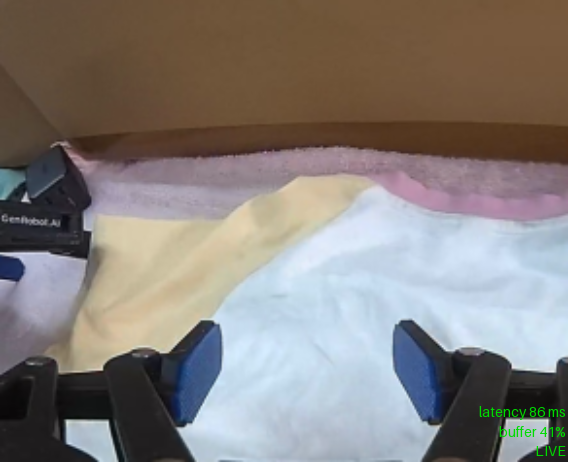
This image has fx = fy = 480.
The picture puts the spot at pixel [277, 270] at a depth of 22.8 cm.
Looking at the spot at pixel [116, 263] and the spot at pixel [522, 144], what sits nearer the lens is the spot at pixel [522, 144].
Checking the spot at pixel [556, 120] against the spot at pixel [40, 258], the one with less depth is the spot at pixel [556, 120].
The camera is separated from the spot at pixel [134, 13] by 22.5 cm.
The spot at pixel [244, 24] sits 20.6 cm from the camera.
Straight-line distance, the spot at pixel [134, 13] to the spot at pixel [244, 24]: 6.6 cm.
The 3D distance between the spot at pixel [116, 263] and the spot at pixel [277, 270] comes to 10.8 cm.
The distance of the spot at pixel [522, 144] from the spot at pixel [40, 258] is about 31.8 cm.
